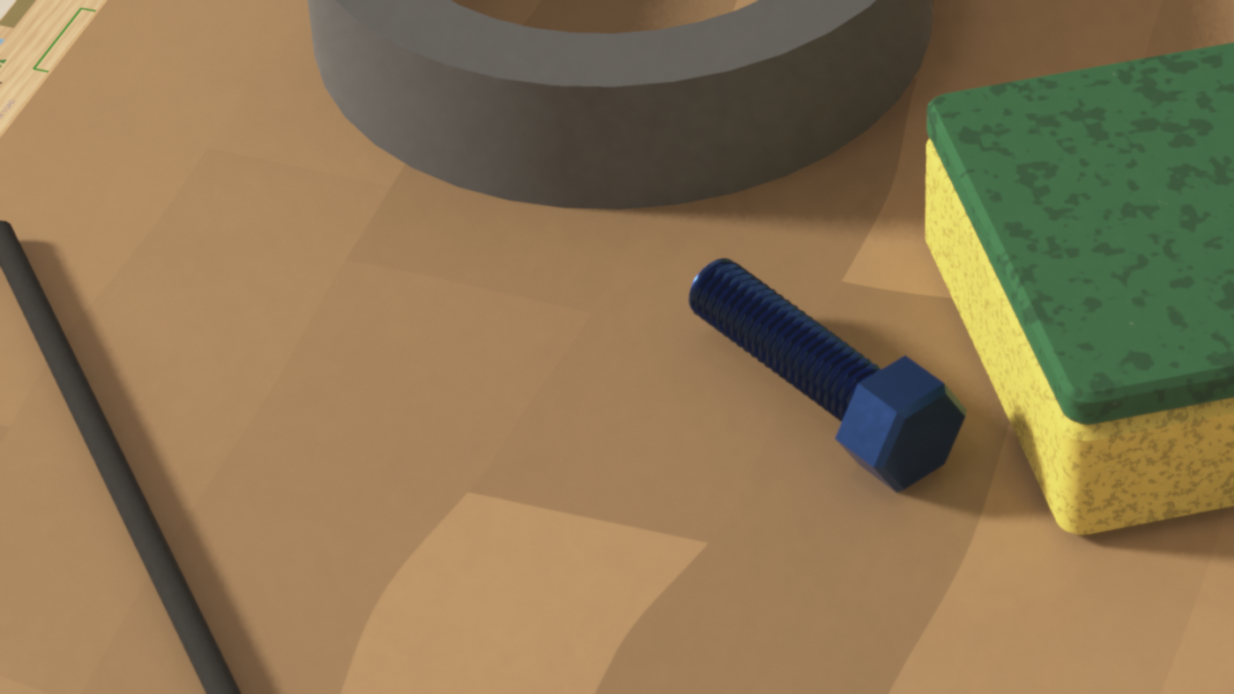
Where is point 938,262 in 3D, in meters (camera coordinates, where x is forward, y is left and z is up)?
(0.567, -0.049, 0.013)

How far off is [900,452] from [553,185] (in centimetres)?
8.5

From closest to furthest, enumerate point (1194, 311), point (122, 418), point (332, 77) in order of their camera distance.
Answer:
point (1194, 311), point (122, 418), point (332, 77)

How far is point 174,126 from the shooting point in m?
0.606

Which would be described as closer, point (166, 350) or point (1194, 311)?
point (1194, 311)

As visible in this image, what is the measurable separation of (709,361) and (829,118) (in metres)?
0.053

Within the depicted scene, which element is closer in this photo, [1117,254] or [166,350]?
[1117,254]

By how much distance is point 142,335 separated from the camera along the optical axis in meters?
0.567

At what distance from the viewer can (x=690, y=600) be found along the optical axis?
0.519 m

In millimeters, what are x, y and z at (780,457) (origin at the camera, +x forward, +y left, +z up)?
(540, -24, -16)

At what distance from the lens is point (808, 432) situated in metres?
0.544

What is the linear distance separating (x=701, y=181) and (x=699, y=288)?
1.34 inches

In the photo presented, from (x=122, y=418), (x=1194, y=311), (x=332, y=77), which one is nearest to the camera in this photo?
(x=1194, y=311)

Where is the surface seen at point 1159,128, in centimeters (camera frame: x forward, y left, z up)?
(54.9, -7.9, 3.2)

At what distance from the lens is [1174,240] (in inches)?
20.86

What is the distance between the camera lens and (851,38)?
58.2 cm

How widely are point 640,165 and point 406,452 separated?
0.065 metres

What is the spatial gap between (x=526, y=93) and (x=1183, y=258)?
0.352 feet

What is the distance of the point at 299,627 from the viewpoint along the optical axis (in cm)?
51.9

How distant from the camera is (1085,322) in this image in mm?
517

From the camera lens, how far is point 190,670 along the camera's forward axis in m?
0.513

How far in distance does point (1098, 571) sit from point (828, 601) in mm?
38
